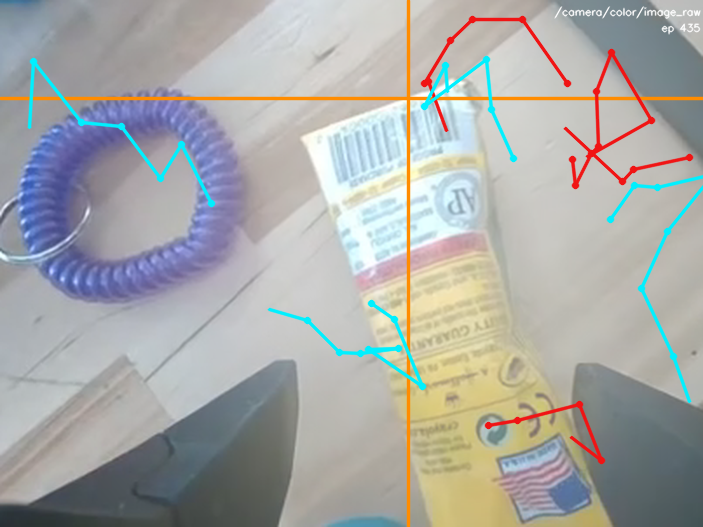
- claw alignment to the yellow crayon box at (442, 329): 0.1 cm right and 1.2 cm up.
